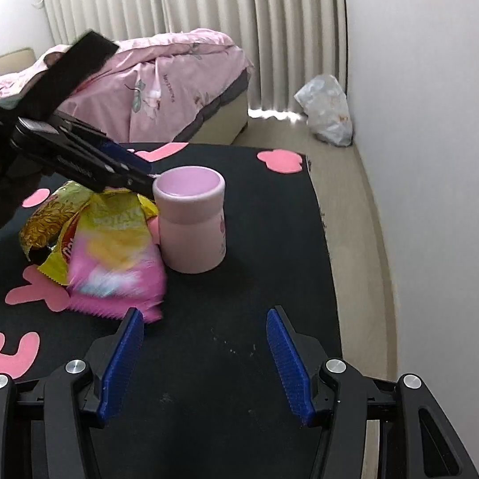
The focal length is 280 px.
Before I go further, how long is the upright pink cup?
7.9 centimeters
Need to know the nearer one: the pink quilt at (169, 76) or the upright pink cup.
the upright pink cup
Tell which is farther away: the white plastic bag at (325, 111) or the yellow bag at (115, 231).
the white plastic bag
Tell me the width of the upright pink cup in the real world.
4.5 centimeters
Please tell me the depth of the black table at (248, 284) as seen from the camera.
19.5 centimeters
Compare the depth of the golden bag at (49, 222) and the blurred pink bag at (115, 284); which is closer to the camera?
the blurred pink bag
